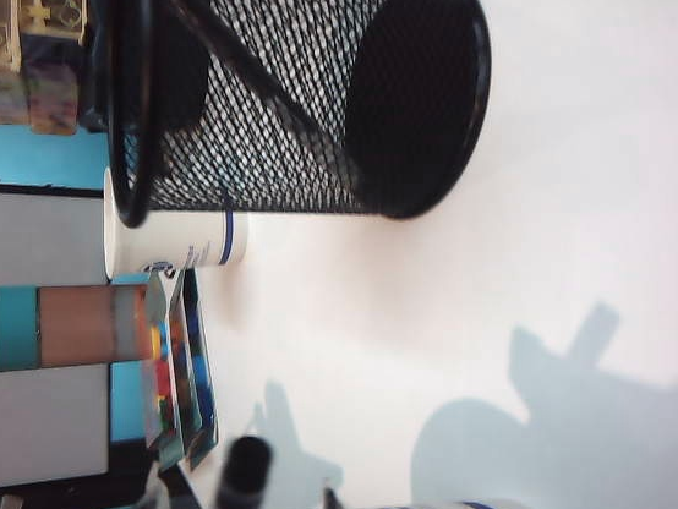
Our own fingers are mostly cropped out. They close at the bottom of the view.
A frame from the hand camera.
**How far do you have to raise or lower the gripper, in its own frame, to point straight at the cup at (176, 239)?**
79 millimeters down.

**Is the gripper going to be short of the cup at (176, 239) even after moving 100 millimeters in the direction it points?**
Yes.

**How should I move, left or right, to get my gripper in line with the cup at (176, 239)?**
Left.

